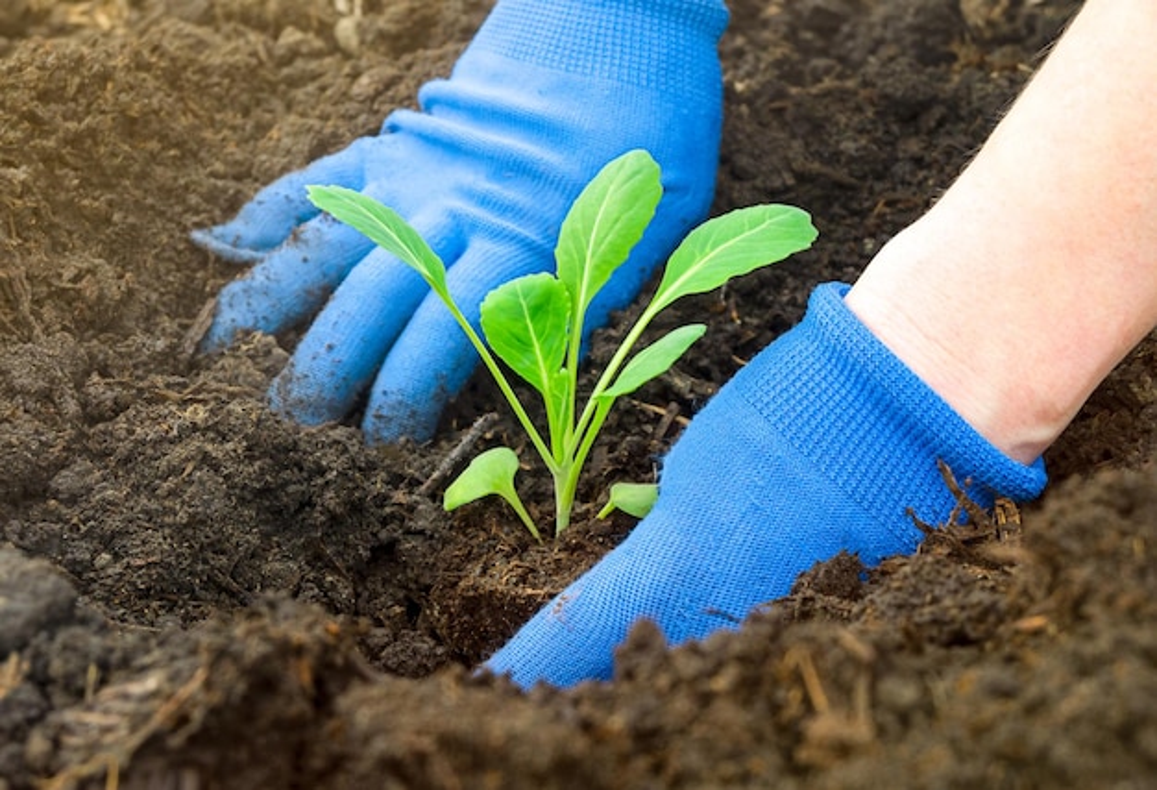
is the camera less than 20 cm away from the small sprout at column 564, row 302 no
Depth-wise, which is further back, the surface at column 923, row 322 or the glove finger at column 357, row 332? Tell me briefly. It would be the glove finger at column 357, row 332.
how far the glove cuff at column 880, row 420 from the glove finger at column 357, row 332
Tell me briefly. Roughly 17.6 cm in a straight line.
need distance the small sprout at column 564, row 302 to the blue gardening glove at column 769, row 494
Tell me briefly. That's roughly 7.9 cm.
